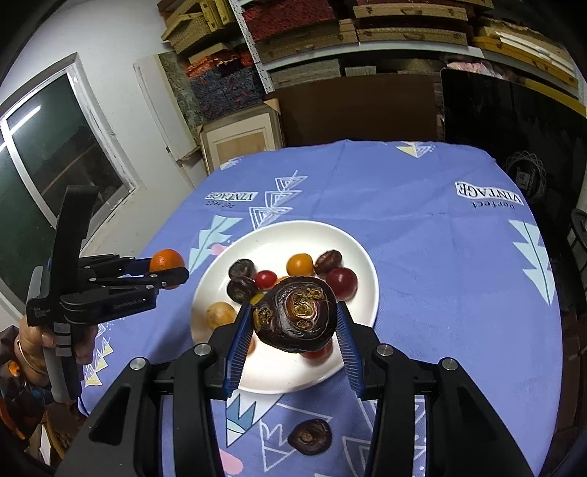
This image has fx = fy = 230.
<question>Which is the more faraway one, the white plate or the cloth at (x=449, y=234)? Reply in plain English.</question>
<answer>The farther one is the cloth.</answer>
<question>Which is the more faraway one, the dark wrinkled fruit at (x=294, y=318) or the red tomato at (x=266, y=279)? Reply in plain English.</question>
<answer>The farther one is the red tomato.</answer>
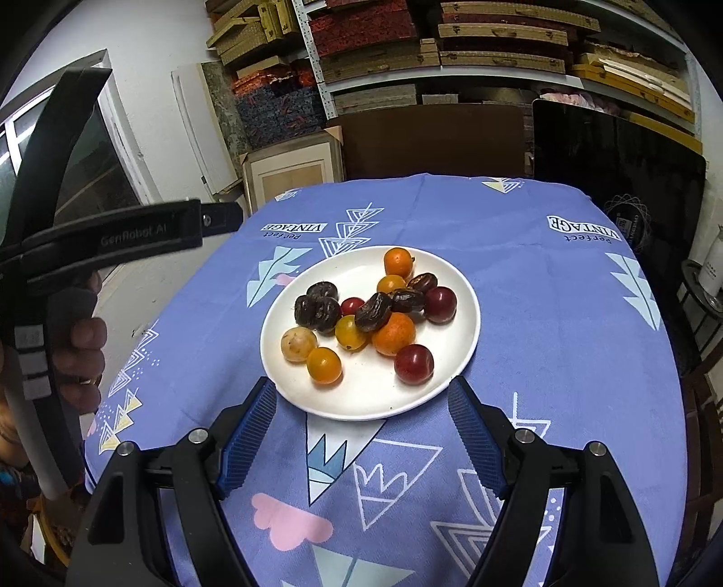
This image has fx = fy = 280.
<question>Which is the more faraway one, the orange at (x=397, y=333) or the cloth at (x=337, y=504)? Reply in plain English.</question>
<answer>The farther one is the orange.</answer>
